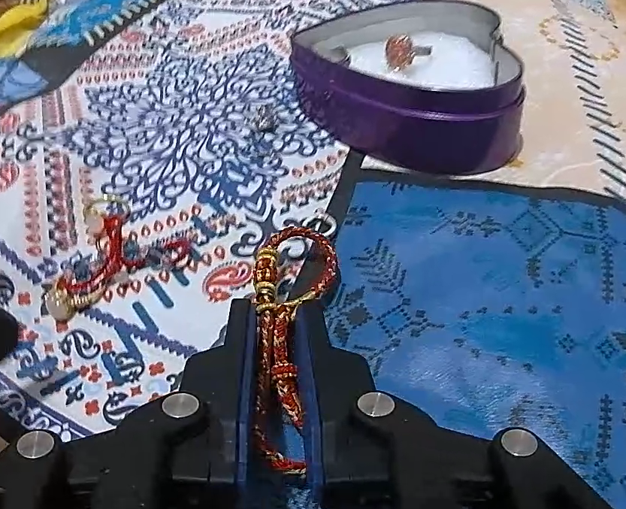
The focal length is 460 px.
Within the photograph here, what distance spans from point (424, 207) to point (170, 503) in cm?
12.1

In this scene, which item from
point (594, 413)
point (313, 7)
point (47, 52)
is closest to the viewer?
point (594, 413)

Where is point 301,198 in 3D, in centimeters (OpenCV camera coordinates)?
(-0.4, -2.0, 16.7)

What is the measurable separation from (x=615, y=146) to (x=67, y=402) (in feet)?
0.713

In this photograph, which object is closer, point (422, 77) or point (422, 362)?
point (422, 362)

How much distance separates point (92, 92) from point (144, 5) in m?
0.095

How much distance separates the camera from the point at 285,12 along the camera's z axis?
0.855 ft

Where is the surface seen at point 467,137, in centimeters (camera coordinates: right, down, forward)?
(5.3, -3.8, 14.9)

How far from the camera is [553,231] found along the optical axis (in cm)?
13.6

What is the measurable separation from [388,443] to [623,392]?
2.97 inches

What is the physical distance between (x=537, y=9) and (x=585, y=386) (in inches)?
9.73

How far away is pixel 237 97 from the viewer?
212 mm

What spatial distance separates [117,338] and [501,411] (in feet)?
0.362

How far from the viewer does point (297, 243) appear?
0.504ft

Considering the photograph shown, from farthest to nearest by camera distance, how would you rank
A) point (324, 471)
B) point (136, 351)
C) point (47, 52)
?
point (47, 52) > point (136, 351) > point (324, 471)

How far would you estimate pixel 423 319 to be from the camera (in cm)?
12.9

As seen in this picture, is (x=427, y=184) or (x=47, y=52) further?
(x=47, y=52)

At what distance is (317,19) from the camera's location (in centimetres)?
26.0

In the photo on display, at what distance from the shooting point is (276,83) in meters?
0.218

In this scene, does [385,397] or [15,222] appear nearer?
[385,397]

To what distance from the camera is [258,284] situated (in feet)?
0.434

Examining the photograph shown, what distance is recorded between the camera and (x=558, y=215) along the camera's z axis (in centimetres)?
13.9

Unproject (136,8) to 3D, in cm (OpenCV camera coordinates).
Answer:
(-11.6, -16.2, 26.1)
